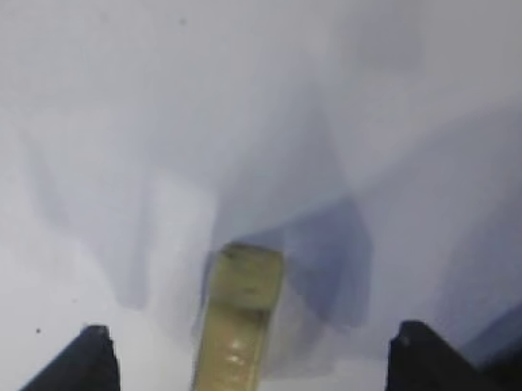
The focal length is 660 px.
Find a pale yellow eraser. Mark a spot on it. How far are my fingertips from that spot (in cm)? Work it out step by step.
Where the fingertips would meet: at (249, 342), depth ≈ 12.1 cm
Pale yellow eraser: at (234, 365), depth ≈ 11.6 cm
Forward = object depth - fingertip depth = 11.6 - 12.1 = -0.5 cm
Right of the fingertips ≈ -0.3 cm
Down from the fingertips ≈ 0.3 cm
Total distance = √(forward² + right² + down²) = √((-0.5)² + (-0.3)² + 0.3²) = 0.7 cm
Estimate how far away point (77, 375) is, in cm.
9.6
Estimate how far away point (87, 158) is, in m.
0.130
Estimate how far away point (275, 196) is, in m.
0.127
